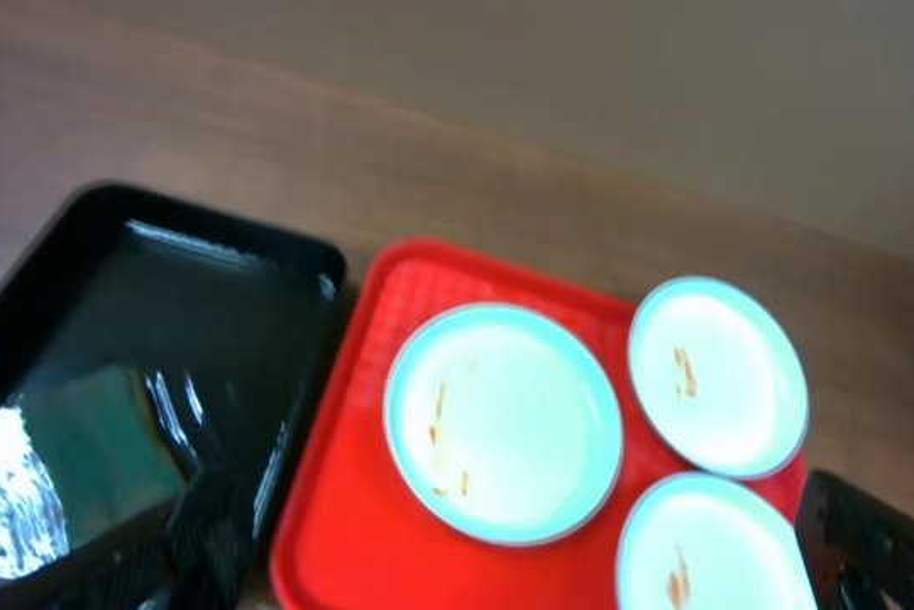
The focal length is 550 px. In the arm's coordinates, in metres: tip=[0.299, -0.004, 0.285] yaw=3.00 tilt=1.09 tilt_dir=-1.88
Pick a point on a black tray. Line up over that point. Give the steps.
Black tray: pixel (237, 288)
Spot straight below the gripper: below the image
Offset right in the image ≈ -0.131 m
Offset up in the image ≈ 0.216 m
Image right, in the arm's axes = (cos(yaw), sin(yaw)) = (cos(3.00), sin(3.00)) = (-0.990, 0.141)
Image up, in the arm's axes = (-sin(yaw), cos(yaw)) = (-0.141, -0.990)
Move = offset right · image right + offset up · image up = -0.131 · (-0.990, 0.141) + 0.216 · (-0.141, -0.990) = (0.099, -0.232) m
New position = tip + move = (0.299, -0.004) + (0.099, -0.232) = (0.398, -0.236) m
Distance to move = √(0.099² + (-0.232)²) = 0.252 m
Lined up before moving (within 0.02 m)? 0.252 ≥ 0.02, so no
